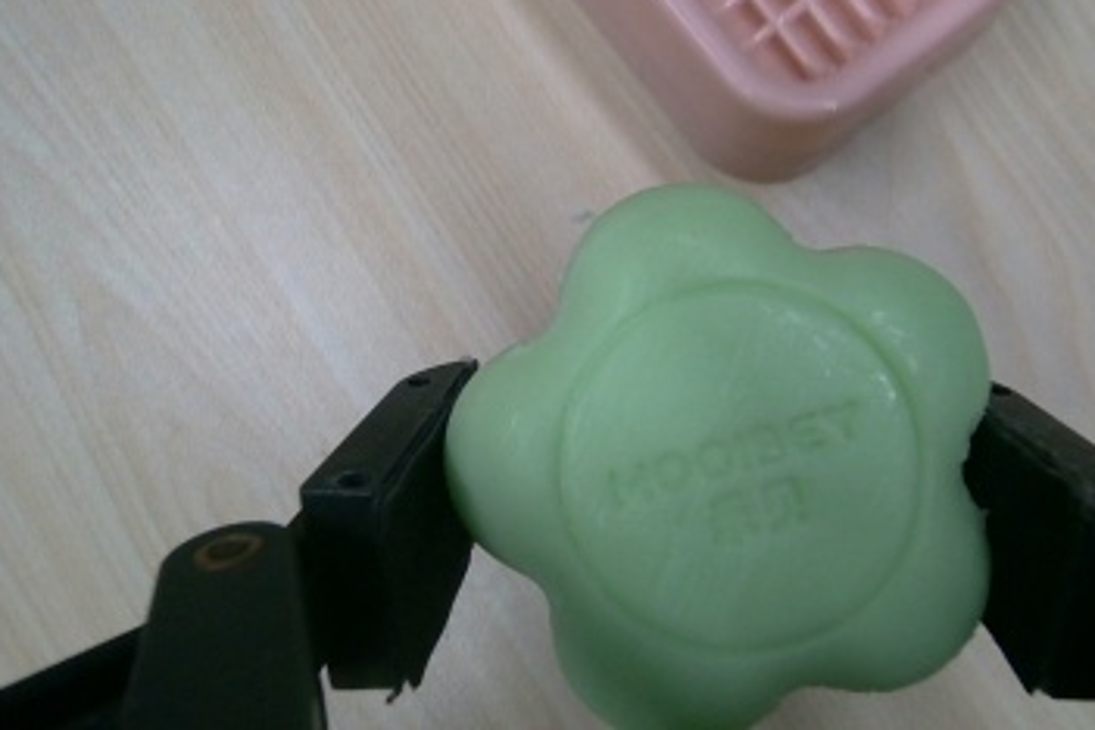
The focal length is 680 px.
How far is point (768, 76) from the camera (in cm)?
13.1
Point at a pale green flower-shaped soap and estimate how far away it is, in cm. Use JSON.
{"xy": [706, 447], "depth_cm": 6.8}
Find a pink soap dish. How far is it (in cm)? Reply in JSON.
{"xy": [706, 51], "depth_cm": 13.0}
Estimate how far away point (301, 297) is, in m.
0.156
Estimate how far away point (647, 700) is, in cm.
7.2
